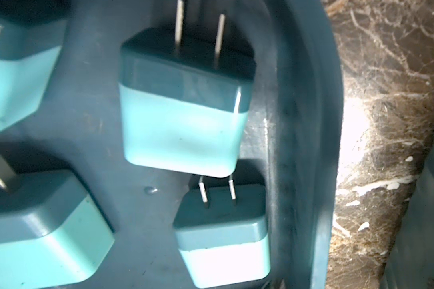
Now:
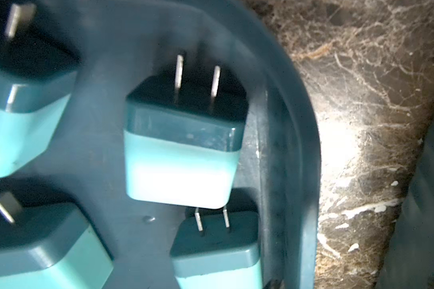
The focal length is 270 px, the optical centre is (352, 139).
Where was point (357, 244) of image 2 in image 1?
[367, 223]
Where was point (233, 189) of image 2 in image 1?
[239, 160]
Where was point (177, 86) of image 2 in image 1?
[178, 37]
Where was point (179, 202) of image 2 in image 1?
[181, 168]
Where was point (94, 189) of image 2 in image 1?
[91, 156]
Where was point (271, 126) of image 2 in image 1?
[280, 91]
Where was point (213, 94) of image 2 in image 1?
[217, 49]
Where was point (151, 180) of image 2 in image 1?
[150, 141]
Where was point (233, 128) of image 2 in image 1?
[240, 86]
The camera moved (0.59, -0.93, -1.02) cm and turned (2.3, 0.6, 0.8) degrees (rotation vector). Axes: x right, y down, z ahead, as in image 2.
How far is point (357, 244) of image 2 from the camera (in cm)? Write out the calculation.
Match in image 1: (367, 223)
Lens distortion: small, but non-square pixels can throw off triangulation
Depth by eye ≈ 19.2 cm
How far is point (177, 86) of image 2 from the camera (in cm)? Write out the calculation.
Match in image 1: (178, 37)
Lens distortion: small, but non-square pixels can throw off triangulation
Depth by eye ≈ 10.6 cm
